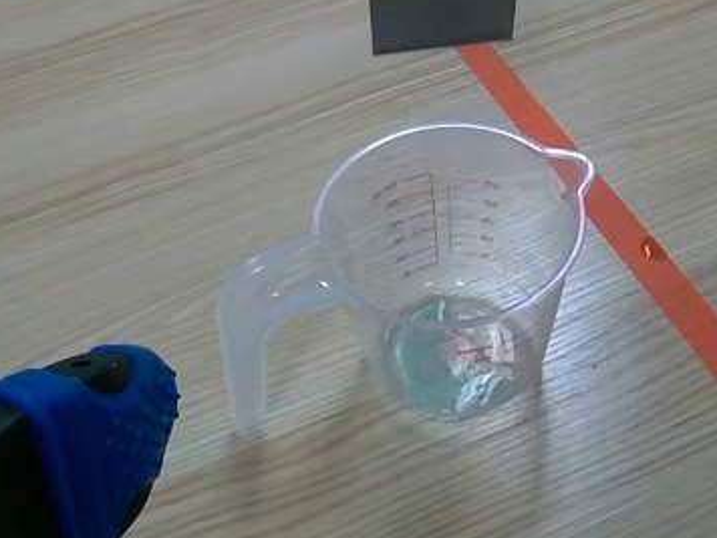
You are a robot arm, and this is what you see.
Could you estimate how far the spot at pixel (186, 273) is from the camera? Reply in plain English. Maybe 38.7 centimeters.
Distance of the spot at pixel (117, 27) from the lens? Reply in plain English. Maybe 52.0 centimeters.
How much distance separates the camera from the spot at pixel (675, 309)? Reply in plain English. Around 34.2 centimeters.
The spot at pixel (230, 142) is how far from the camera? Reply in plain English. Around 44.2 centimeters.
